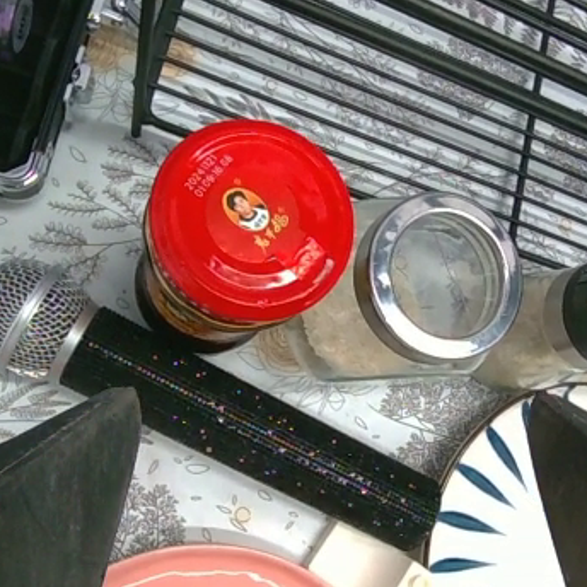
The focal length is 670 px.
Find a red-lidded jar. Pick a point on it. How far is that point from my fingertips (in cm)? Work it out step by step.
Where the fingertips would meet: at (333, 408), depth: about 14.9 cm
Red-lidded jar: at (248, 217), depth: about 20.9 cm
Forward = object depth - fingertip depth = 20.9 - 14.9 = 6.0 cm
Right of the fingertips: about -2.7 cm
Down from the fingertips: about -5.2 cm
Distance = sqrt(forward^2 + right^2 + down^2) = sqrt(6.0^2 + (-2.7)^2 + (-5.2)^2) = 8.4 cm
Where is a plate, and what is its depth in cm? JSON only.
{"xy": [499, 586], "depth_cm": 36.0}
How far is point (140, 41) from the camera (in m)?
0.255
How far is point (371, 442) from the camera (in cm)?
35.6
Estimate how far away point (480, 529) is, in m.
0.360
